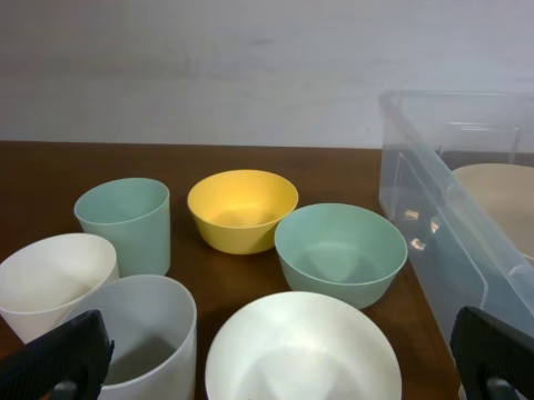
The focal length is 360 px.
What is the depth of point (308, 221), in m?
0.372
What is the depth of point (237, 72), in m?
0.566
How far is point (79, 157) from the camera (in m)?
0.582
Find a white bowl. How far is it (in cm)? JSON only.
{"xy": [299, 349], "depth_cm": 27.4}
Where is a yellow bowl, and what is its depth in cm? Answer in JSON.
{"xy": [243, 199], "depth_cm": 44.7}
